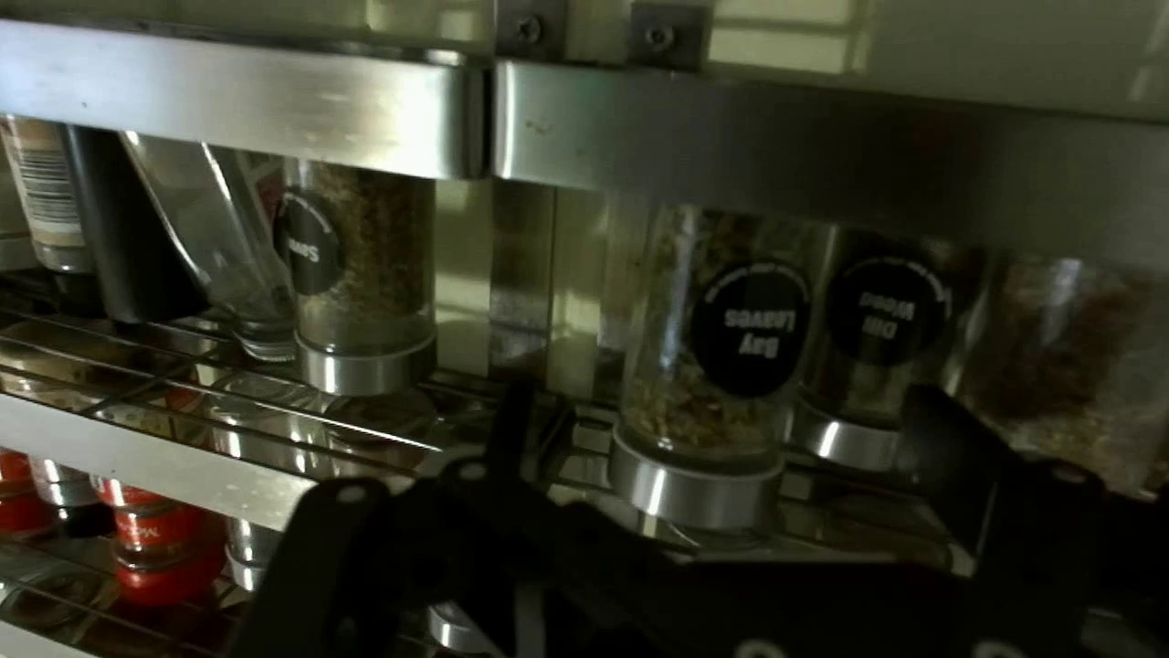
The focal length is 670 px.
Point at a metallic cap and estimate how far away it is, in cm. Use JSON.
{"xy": [700, 481], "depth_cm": 15.3}
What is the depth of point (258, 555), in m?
0.283
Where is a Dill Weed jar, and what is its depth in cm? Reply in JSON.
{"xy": [878, 320], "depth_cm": 17.2}
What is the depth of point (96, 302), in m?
0.264
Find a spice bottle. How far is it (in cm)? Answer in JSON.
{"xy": [722, 356], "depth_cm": 14.9}
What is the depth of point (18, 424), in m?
0.237
